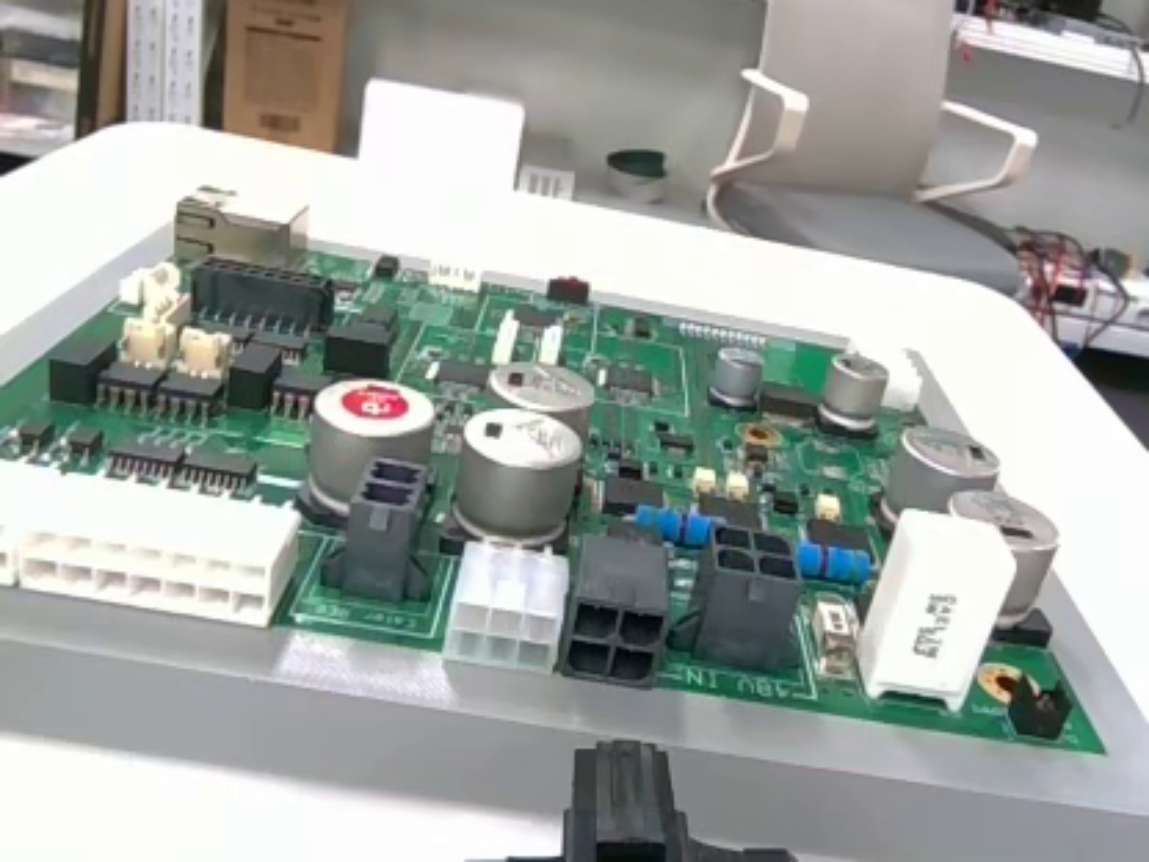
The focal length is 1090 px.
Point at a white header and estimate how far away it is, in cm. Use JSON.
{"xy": [506, 595], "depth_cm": 14.3}
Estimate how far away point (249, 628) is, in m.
0.14
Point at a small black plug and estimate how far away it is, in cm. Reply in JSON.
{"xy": [622, 841], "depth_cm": 10.4}
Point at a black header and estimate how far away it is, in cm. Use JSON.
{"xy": [611, 600], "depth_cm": 14.2}
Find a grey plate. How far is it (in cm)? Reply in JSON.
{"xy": [829, 774], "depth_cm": 14.0}
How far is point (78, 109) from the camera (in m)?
2.33
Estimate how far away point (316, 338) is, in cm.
22.6
